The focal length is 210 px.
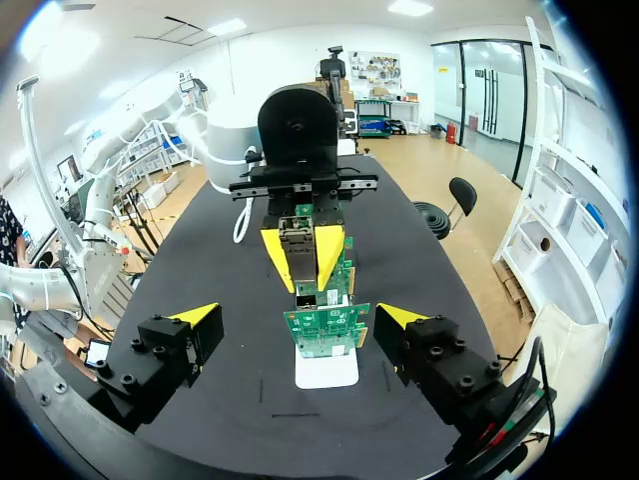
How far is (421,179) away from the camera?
206.9 centimetres

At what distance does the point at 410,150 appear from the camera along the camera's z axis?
9.186 ft

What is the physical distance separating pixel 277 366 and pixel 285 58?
4.04 metres

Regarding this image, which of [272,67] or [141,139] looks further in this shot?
[141,139]

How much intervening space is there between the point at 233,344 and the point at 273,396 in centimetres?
10.1

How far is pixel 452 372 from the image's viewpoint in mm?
41

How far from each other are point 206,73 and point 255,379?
4402 millimetres

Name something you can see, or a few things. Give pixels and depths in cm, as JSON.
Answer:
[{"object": "module", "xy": [297, 250], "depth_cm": 13.8}, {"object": "green boards", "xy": [325, 325], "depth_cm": 16.4}]

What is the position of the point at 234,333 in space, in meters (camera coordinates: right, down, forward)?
(-0.110, 0.153, 0.284)

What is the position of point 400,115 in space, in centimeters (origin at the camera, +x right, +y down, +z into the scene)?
(190.8, -237.6, 346.1)

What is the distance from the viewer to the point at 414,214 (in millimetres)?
459

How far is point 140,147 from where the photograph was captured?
12.140 feet

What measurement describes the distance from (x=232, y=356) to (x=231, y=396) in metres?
0.06

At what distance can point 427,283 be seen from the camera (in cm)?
30.8

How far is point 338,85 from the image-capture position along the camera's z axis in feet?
6.10

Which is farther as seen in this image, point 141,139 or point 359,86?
point 141,139

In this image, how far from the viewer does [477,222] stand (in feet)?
4.68

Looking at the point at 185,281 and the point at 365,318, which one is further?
the point at 185,281
